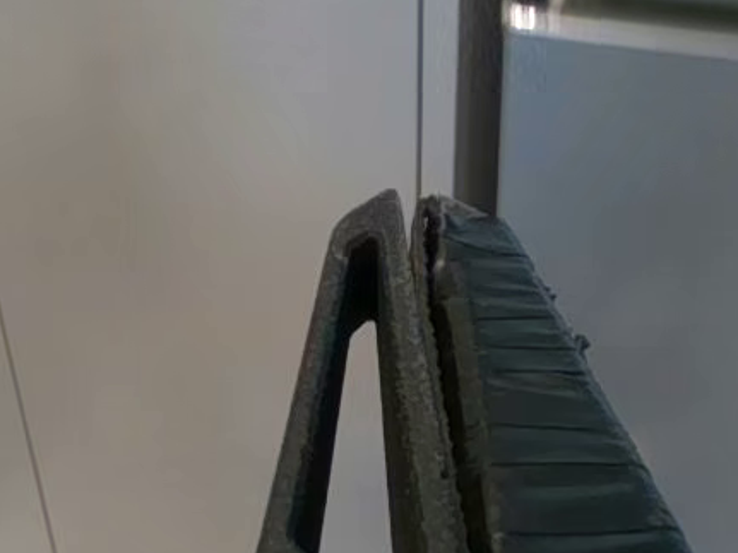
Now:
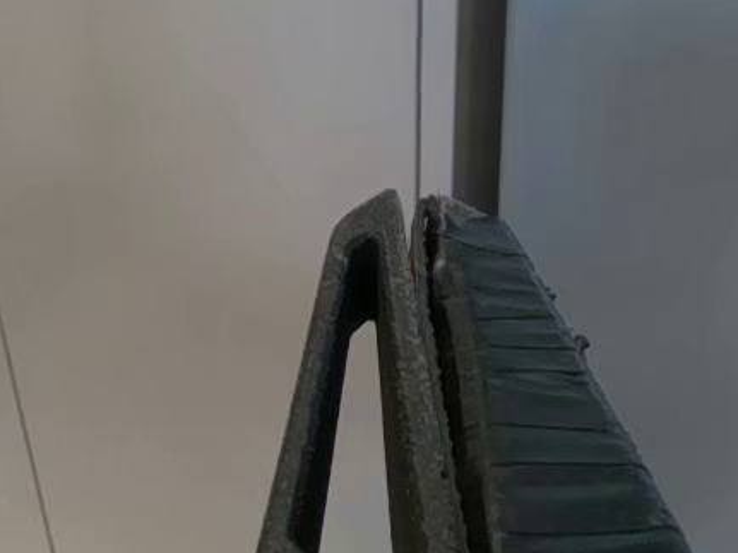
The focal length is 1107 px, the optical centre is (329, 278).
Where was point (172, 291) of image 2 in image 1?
[190, 435]
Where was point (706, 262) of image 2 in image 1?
[668, 484]
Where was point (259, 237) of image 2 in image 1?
[271, 396]
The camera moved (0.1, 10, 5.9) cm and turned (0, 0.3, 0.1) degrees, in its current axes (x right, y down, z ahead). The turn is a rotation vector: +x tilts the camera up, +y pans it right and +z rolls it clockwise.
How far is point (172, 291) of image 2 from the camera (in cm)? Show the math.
Same point in image 1: (190, 435)
Lens distortion: small
With the camera's turn undone = (190, 435) rotated by (0, -0.3, -0.1) degrees = (184, 435)
Shift in y = 435 - 291 = 144 px
Pixels from centre = 435 - 278 = 157 px
Depth = (focal length × move down - pixels from centre × move ahead) / shift = (1107 × 10 - 157 × 5.9) / 144 = (11070 - 926.3) / 144 = 10143.7 / 144 = 70.4 cm
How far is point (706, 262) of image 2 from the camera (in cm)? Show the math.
Same point in image 1: (668, 484)
Lens distortion: small
With the camera's turn undone = (668, 484) rotated by (0, -0.3, -0.1) degrees = (662, 483)
Shift in y = 483 - 262 = 221 px
Pixels from centre = 483 - 278 = 205 px
Depth = (focal length × move down - pixels from centre × move ahead) / shift = (1107 × 10 - 205 × 5.9) / 221 = (11070 - 1209.5) / 221 = 9860.5 / 221 = 44.6 cm
